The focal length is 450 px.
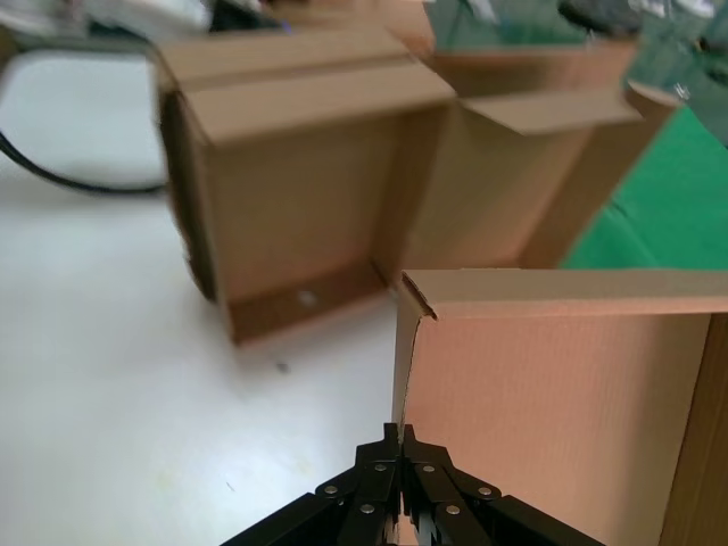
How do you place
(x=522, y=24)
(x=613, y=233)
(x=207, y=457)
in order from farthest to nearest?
(x=522, y=24) > (x=613, y=233) > (x=207, y=457)

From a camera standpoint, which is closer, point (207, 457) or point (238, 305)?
point (207, 457)

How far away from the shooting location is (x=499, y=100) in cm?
31.5

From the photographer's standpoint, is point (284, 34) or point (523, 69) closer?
point (284, 34)

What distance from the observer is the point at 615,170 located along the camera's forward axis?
422 millimetres

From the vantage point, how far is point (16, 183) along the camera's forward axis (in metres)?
0.487

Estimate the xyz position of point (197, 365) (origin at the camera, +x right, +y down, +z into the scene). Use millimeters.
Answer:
(-157, 83, 412)

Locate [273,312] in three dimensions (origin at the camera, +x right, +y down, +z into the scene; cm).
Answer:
(-9.2, 3.6, 44.3)

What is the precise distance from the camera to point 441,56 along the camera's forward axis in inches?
12.96

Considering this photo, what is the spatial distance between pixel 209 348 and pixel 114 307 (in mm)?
102

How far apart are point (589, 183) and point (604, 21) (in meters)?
1.639

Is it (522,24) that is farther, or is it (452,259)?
(522,24)

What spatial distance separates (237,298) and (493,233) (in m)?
0.275

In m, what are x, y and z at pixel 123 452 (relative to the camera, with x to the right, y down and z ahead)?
(-0.196, 0.142, 0.356)

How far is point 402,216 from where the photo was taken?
1.343 ft

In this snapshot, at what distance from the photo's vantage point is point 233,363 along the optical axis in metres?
0.421

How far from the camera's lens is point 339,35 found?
0.328 m

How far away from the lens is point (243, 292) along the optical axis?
43.3 centimetres

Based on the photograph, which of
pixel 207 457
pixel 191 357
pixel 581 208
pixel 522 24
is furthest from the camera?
pixel 522 24

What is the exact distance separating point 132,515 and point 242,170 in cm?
27.1

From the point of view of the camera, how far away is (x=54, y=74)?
0.604 meters

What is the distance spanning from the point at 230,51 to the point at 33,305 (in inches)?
12.00

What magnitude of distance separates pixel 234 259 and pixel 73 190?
0.257 m
